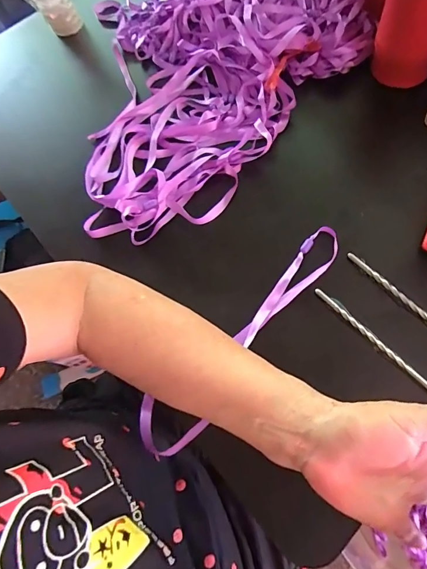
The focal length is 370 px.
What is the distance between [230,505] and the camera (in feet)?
1.419

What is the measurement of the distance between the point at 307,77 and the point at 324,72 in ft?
0.075

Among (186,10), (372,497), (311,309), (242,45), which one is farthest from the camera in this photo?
(186,10)

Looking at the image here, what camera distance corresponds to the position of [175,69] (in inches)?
19.10

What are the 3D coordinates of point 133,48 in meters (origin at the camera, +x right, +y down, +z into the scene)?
(-0.119, -0.355, 0.527)

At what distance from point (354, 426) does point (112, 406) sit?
1.047 feet

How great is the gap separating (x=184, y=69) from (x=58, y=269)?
32.5cm

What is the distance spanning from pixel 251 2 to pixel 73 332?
17.88 inches

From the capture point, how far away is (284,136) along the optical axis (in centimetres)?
44.2

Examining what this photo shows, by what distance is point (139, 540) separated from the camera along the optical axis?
0.923 feet

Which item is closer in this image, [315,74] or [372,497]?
[372,497]

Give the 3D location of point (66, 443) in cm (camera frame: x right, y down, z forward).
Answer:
(-10.0, 10.8, 29.5)

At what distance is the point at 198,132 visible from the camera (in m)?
0.441

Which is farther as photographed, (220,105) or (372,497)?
(220,105)

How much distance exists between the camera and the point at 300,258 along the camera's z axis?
366 mm

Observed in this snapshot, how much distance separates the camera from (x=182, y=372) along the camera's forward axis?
0.964 feet

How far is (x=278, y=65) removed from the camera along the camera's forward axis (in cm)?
42.1

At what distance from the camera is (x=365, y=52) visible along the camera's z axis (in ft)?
1.365

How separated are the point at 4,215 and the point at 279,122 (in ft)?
2.575

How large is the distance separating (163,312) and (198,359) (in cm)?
5.1

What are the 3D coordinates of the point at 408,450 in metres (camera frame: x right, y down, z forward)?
(0.128, 0.106, 0.245)

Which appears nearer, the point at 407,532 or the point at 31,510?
the point at 31,510

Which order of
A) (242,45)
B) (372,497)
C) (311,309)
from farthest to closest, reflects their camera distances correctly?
(242,45)
(311,309)
(372,497)
